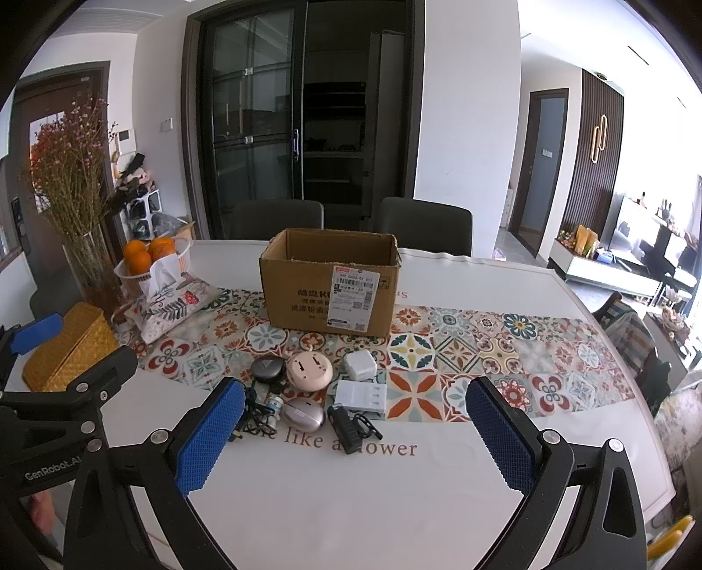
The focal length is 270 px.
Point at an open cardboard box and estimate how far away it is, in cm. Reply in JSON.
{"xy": [329, 285], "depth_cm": 45.1}
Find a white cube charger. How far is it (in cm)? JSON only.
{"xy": [359, 365], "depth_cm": 42.3}
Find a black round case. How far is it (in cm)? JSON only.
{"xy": [269, 367], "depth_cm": 41.1}
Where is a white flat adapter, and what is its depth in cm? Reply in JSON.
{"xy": [362, 395], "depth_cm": 39.1}
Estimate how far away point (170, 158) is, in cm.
144.9
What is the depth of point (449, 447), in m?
0.332
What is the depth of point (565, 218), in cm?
209.1
